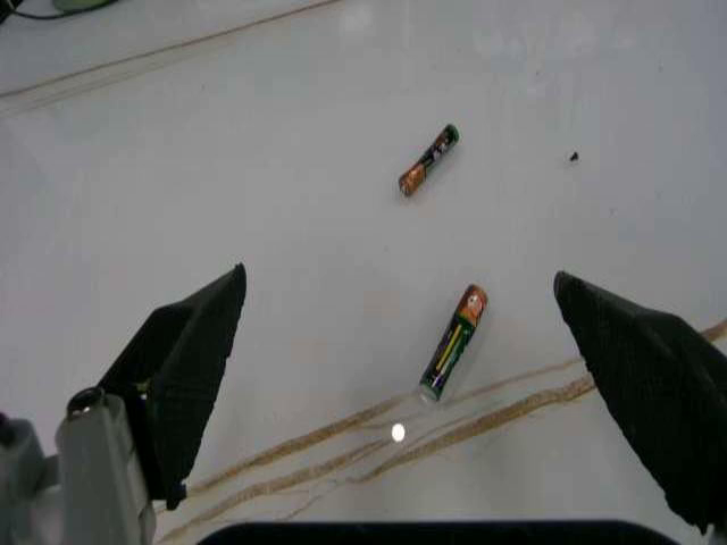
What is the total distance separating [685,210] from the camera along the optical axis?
0.17m

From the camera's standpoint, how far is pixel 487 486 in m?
0.14

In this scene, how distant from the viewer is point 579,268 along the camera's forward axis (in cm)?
16.5

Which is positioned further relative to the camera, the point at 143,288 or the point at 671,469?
the point at 143,288

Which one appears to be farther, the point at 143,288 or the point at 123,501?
the point at 143,288

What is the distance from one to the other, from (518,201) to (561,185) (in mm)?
23

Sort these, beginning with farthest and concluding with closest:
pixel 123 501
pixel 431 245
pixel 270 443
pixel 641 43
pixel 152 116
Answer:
pixel 152 116 > pixel 641 43 > pixel 431 245 > pixel 270 443 > pixel 123 501

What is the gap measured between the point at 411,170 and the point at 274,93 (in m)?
0.13

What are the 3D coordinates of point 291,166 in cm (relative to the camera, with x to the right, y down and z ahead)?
(-4.3, -5.3, 23.6)

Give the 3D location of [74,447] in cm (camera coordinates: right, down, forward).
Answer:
(-4.9, 2.2, 6.3)

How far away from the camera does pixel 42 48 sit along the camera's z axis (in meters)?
0.41

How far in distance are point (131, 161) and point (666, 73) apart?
13.98 inches

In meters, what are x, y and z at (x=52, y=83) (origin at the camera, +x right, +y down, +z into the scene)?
(-0.309, -0.146, 0.367)

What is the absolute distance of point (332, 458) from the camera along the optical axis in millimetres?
150

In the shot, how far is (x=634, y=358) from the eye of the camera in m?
0.09

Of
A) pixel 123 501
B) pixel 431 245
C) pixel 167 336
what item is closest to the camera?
pixel 123 501

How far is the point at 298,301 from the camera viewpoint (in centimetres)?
18.8

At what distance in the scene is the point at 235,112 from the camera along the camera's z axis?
27.6cm

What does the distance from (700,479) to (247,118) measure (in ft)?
0.90

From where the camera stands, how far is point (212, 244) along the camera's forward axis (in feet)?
0.72

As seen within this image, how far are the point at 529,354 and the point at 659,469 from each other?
0.07 m

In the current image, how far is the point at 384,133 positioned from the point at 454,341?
120mm

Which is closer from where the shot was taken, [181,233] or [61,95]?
[181,233]
